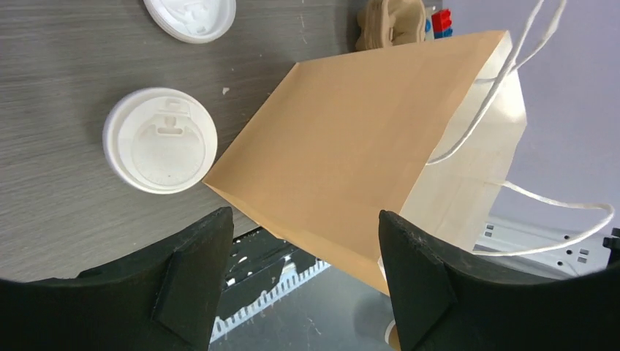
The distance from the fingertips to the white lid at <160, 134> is seventeen centimetres.
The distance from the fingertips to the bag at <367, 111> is sixteen centimetres.
